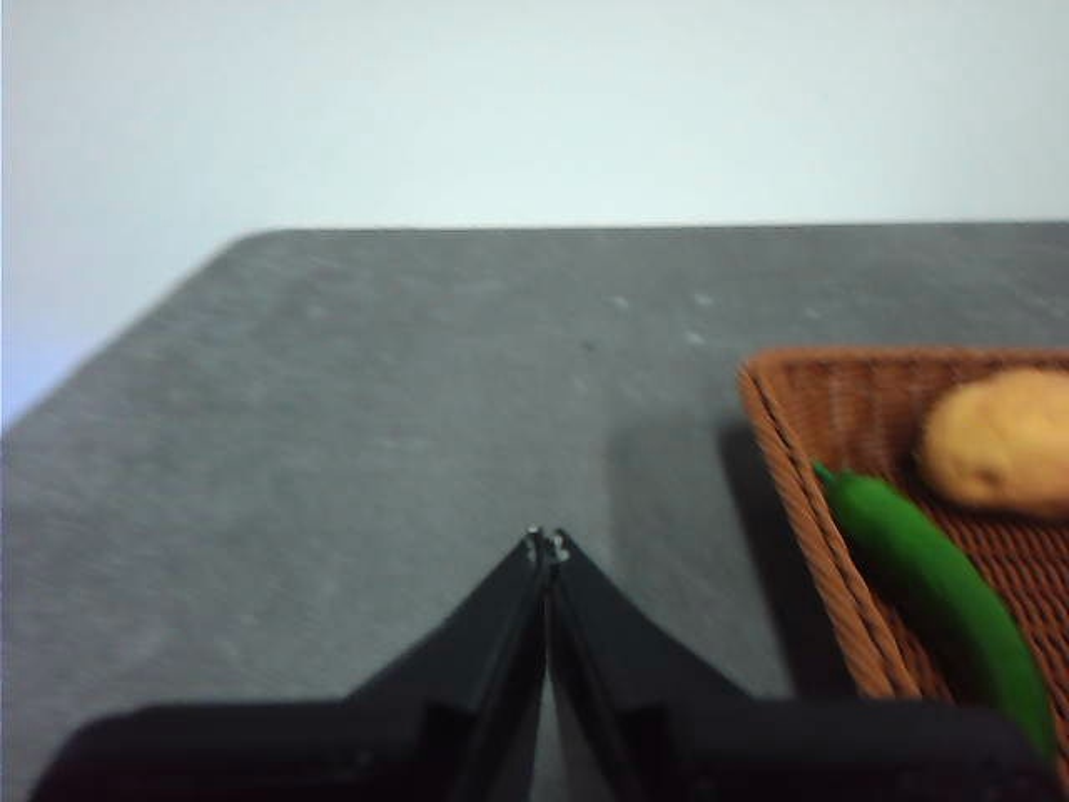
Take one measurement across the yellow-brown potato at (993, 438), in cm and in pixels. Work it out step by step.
True size ≈ 6.2 cm
Edge pixels: (993, 373), (993, 510)
Apparent size = 510 − 373 = 137 px
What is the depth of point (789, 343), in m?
0.526
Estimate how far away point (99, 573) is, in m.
0.329
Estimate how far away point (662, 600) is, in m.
0.314
